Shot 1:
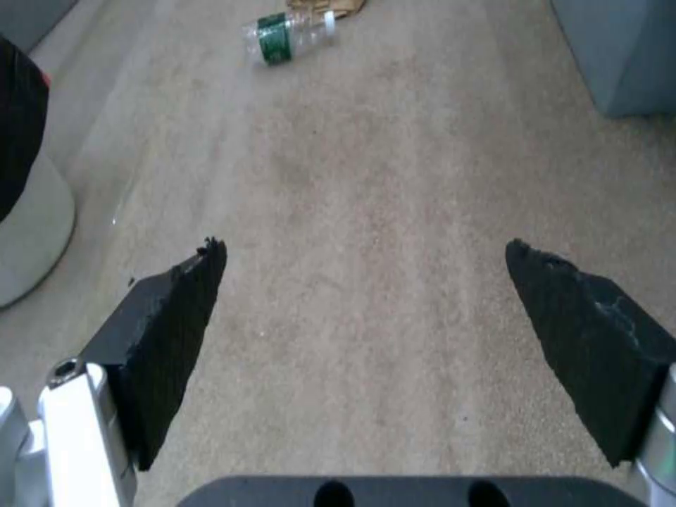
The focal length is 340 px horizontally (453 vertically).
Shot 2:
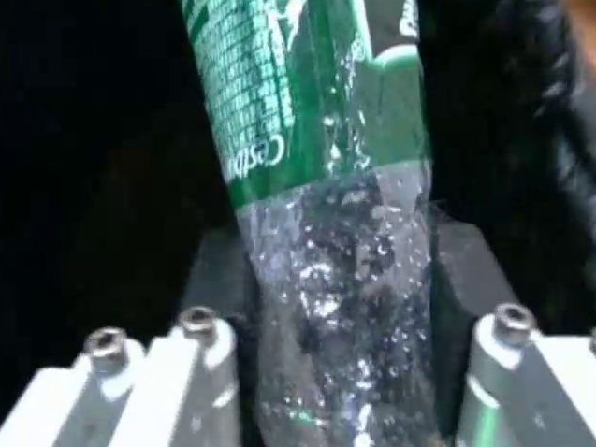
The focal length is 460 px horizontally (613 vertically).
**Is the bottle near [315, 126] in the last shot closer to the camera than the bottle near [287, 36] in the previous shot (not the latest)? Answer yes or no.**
Yes.

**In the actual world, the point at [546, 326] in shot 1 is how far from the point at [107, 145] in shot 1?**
~77.2 cm.

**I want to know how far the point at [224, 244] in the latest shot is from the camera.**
~11.0 cm.

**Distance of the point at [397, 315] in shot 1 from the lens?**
~39.6 cm.

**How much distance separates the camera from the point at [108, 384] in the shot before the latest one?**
~6.7 cm.

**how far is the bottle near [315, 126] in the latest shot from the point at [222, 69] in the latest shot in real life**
~2.4 cm.

